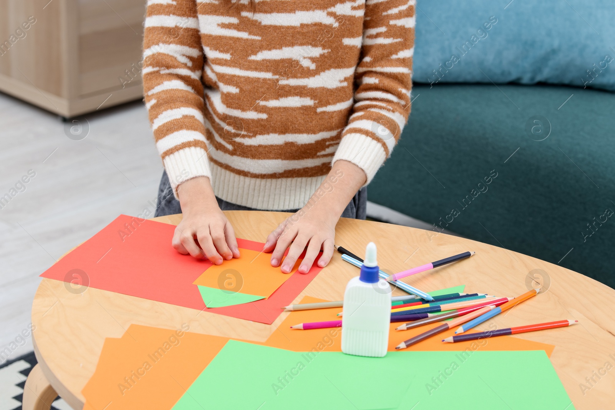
the red colored pencil at x=510, y=331 max extent: 17.0 centimetres
the red colored pencil at x=510, y=331 real width: 0.8 centimetres
sensor-to-red colored pencil at x=510, y=331 distance: 108.6 centimetres
the glue bottle grasp width: 5.4 centimetres
length estimate for the glue bottle: 13.1 centimetres
the pink colored pencil at x=429, y=266 width, estimated: 0.8 centimetres
